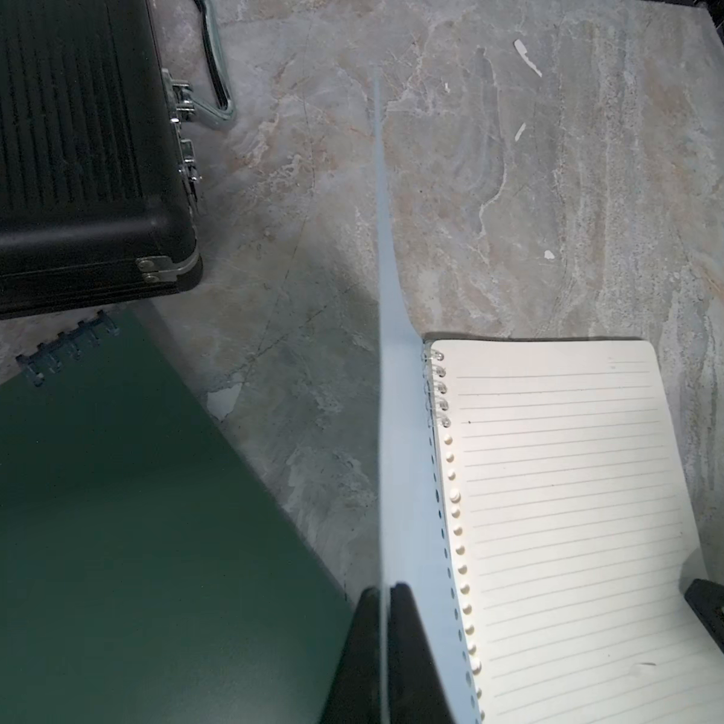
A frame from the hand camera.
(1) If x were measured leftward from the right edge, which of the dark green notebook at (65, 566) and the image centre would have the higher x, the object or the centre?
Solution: The object.
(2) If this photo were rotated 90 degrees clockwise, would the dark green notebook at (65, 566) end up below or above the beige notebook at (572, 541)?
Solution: Above.
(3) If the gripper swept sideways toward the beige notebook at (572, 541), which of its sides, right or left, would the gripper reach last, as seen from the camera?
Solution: Right.
